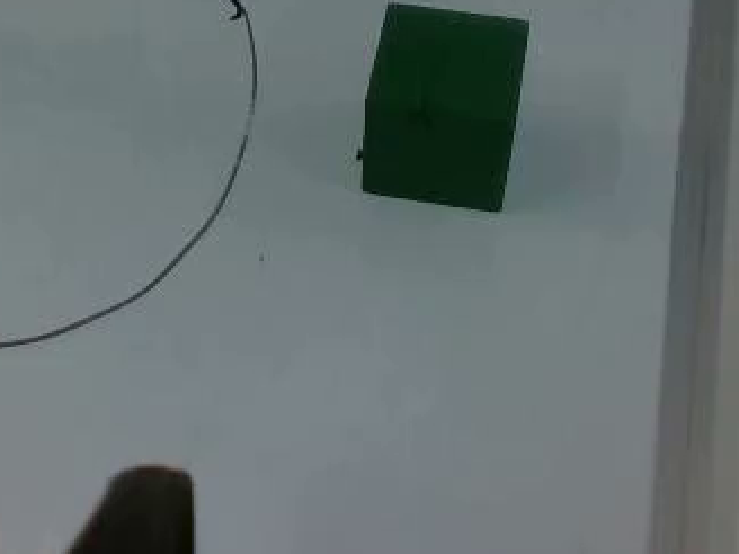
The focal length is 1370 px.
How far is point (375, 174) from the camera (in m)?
0.478
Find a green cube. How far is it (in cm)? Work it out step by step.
Location: (440, 106)
Edge pixels: (428, 201), (455, 11)
Span in pixels = √((455 − 428)² + (201 − 11)²) = 192 px
True span ≈ 6.6 cm
Depth = focal length × true span / span in pixels = 1370 × 6.6 / 192 = 47.1 cm
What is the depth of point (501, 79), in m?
0.448
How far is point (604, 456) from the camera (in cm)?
41.3
